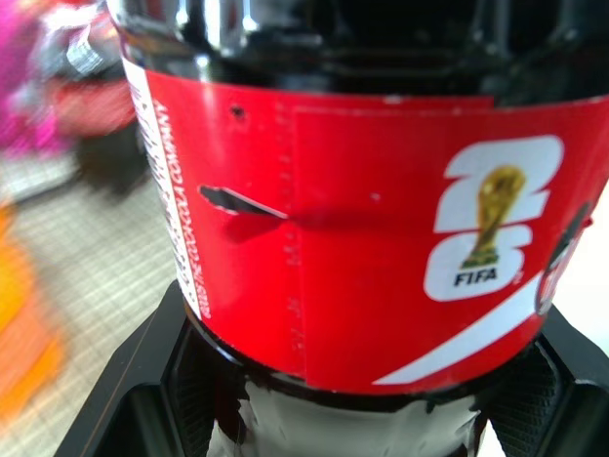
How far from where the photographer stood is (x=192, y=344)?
0.065 m

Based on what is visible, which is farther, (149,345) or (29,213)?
(29,213)

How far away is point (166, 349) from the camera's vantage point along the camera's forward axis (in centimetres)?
6.2

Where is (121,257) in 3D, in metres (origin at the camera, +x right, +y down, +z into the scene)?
(-0.143, 0.023, 0.300)

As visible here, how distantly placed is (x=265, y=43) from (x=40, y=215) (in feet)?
1.175

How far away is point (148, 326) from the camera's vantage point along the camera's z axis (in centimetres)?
6.7

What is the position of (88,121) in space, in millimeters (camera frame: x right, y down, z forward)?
(-152, -75, 269)

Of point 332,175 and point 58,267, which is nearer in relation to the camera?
point 332,175

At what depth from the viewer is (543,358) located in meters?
0.061

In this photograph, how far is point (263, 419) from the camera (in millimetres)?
61

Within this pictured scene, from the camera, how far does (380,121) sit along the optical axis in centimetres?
4.2

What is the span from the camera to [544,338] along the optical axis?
0.063 m

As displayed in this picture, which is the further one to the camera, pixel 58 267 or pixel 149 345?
pixel 58 267

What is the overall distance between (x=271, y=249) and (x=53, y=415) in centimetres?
23.0

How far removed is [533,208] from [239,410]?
0.054 m

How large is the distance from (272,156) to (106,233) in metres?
0.314

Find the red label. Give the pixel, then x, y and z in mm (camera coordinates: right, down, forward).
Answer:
[385, 240], at (10, 2, 48)

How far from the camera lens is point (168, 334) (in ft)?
0.213
